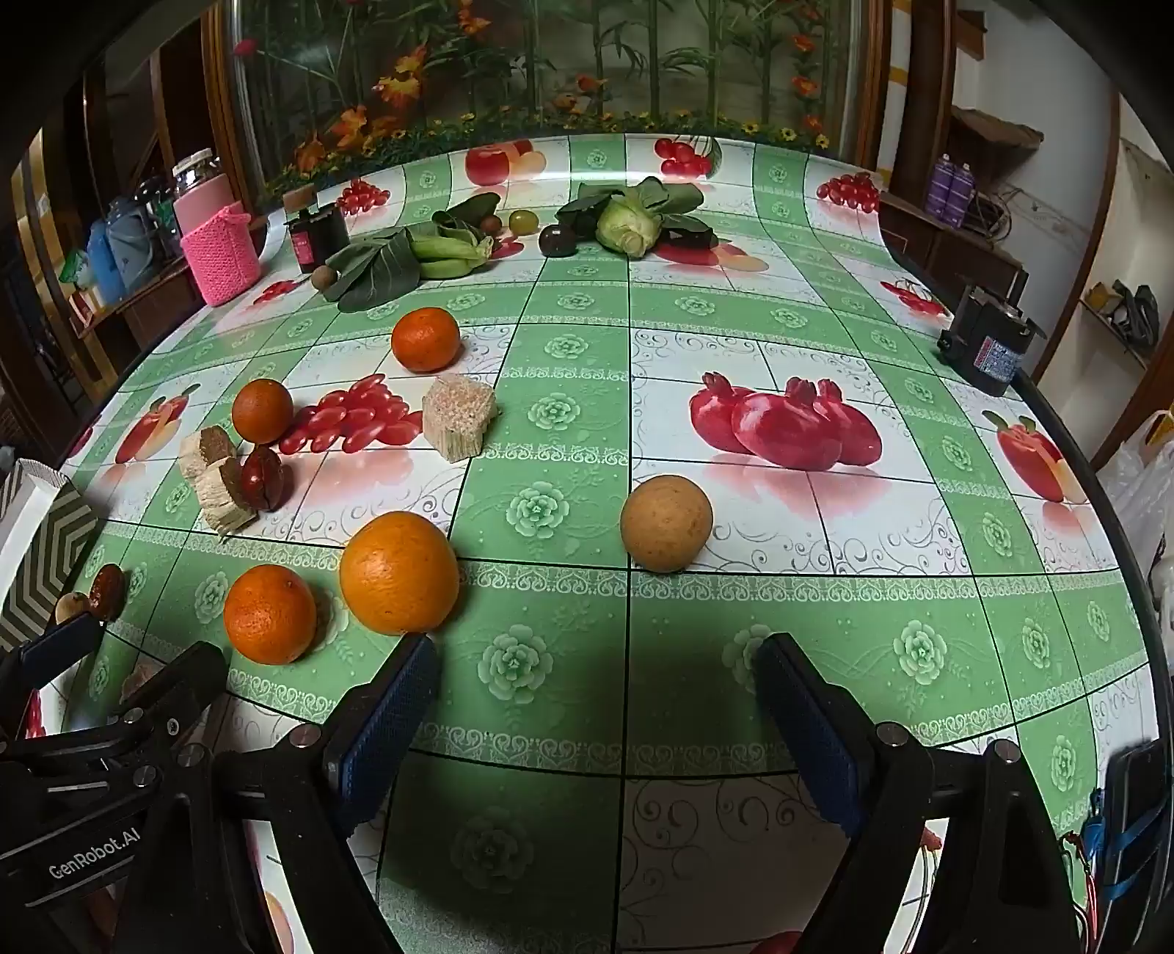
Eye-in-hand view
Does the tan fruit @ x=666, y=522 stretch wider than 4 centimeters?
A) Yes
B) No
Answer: B
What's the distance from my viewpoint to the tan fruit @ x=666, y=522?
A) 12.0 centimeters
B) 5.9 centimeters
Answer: A
